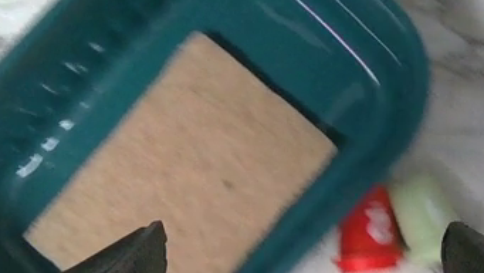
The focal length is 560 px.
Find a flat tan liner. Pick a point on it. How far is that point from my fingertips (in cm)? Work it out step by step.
Where the fingertips would meet: pixel (291, 241), depth ≈ 14.9 cm
Flat tan liner: pixel (180, 171), depth ≈ 30.2 cm
Ahead = object depth − fingertip depth = 30.2 − 14.9 = 15.3 cm
Right of the fingertips ≈ -6.6 cm
Down from the fingertips ≈ -1.9 cm
Total distance = √(ahead² + right² + down²) = √(15.3² + (-6.6)² + (-1.9)²) = 16.8 cm
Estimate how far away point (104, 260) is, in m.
0.113
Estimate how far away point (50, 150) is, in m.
0.315
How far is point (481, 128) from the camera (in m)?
0.305
